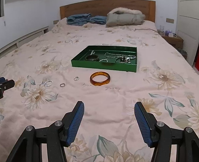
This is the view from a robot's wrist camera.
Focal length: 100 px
In this image, pixel (86, 17) is behind the green tray at (103, 65) by roughly 1010mm.
Judging by eye, pixel (96, 85) is 365mm from the camera.
Out of pixel (35, 92) and pixel (77, 28), the one further from the camera is pixel (77, 28).
In camera coordinates, pixel (87, 12) has a depth of 1666mm.
